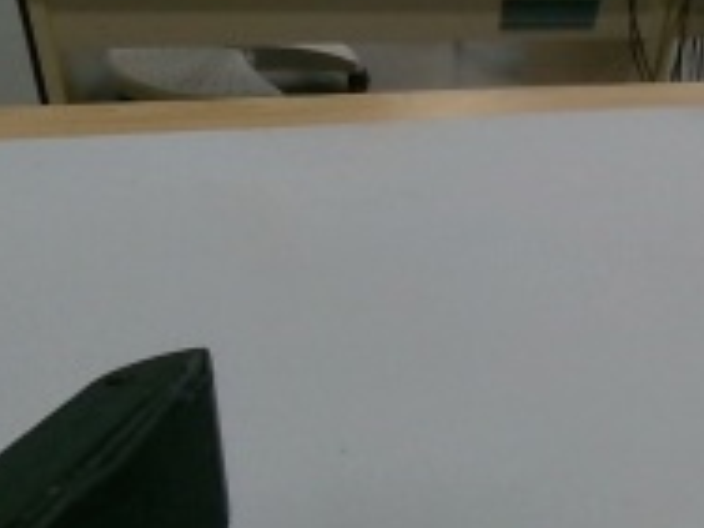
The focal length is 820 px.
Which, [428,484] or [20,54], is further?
[20,54]

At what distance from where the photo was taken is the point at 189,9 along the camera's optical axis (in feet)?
4.828

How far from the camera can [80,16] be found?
1.447 m

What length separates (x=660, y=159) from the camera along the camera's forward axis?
0.447 m

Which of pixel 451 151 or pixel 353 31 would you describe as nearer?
pixel 451 151

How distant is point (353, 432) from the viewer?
0.260m

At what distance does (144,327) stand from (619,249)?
8.00 inches

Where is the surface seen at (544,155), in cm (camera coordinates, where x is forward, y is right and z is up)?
(44.4, 10.7, 6.0)

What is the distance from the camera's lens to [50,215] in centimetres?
37.4

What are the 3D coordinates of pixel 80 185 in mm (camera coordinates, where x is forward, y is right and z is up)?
(398, -119, 34)

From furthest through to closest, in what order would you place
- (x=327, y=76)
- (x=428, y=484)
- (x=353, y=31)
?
1. (x=327, y=76)
2. (x=353, y=31)
3. (x=428, y=484)

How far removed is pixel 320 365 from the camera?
0.944ft

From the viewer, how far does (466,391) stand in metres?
0.275

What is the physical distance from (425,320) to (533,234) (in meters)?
0.087

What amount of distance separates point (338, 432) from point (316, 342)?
0.154ft

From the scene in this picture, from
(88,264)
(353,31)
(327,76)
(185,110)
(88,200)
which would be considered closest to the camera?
(88,264)

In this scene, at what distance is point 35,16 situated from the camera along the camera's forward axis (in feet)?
4.607

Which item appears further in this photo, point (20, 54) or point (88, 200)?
point (20, 54)

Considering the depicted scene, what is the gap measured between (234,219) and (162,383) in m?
0.293

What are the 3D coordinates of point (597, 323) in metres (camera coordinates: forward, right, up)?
(0.310, 0.097, -0.023)

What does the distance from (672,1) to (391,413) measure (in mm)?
1626

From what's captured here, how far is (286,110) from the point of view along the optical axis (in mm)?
520

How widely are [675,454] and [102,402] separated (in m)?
0.214
